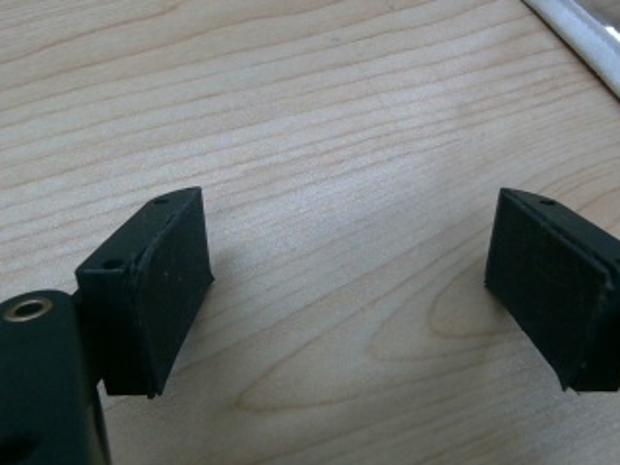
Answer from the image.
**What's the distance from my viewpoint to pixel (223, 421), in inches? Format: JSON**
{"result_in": 3.6}

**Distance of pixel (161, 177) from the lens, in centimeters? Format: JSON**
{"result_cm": 11.6}

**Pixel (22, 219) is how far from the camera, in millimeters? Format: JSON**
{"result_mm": 111}

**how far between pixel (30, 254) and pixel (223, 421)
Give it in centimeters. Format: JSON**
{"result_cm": 6.5}

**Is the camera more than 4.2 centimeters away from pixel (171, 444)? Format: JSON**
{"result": true}

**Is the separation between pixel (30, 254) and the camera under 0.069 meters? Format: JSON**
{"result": false}

